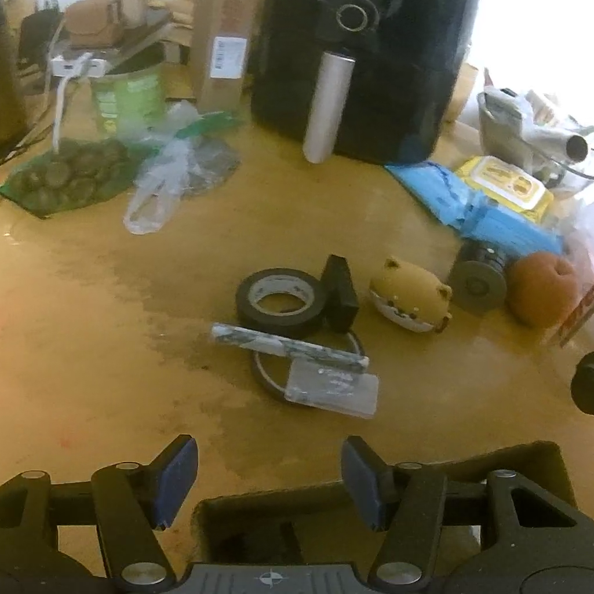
Operator: If you cropped rows off the top of the photo one at a time, which of the black tape roll or the black air fryer would disappear first?
Robot: the black air fryer
Operator: With pixel columns counted from the left edge, is the centre column minus the tan animal toy's column negative or positive?
Robot: negative
Operator: Numbering the items starting from the image's right edge, which gets number 1, the tan animal toy or the orange ball?
Robot: the orange ball
Operator: If rows were numbered upward starting from the bottom edge, which of the tan animal toy or the black air fryer would be in a higher-numbered row?
Robot: the black air fryer
Operator: False or true: from the camera, it is false that the black tape roll is right of the orange ball?
Robot: true
